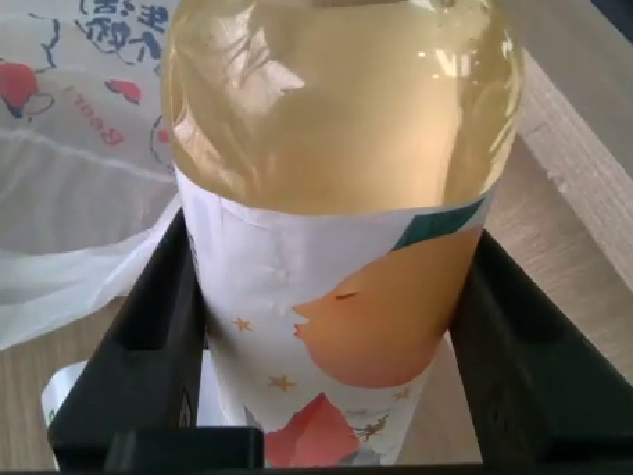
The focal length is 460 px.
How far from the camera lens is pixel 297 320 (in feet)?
0.274

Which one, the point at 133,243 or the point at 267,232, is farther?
the point at 133,243

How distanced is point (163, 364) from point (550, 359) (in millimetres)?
65

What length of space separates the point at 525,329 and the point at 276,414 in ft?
0.186

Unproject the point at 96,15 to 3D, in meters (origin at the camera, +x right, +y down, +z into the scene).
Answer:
(-0.166, -0.167, 0.325)

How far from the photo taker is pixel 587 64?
266 millimetres

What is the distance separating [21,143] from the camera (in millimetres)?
345

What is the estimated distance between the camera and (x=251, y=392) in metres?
0.103

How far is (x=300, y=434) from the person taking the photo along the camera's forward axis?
110mm

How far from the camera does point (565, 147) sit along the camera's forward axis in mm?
212

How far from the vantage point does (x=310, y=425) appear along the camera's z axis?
0.352 feet

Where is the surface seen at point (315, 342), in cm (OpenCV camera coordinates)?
(0.0, 2.0, 8.7)

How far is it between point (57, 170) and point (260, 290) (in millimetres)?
348

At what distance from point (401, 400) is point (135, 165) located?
354 mm

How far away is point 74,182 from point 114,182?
3.2 centimetres

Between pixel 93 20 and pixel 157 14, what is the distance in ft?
0.160

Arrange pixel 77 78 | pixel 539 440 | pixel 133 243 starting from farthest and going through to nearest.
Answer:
pixel 77 78, pixel 133 243, pixel 539 440

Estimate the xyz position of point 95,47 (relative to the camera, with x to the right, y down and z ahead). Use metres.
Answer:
(-0.178, -0.153, 0.348)

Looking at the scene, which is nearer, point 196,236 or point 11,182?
point 196,236

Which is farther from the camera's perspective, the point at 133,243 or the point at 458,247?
the point at 133,243

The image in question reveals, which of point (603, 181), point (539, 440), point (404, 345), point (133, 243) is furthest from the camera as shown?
point (133, 243)

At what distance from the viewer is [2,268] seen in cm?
29.0

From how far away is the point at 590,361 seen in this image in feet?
0.252
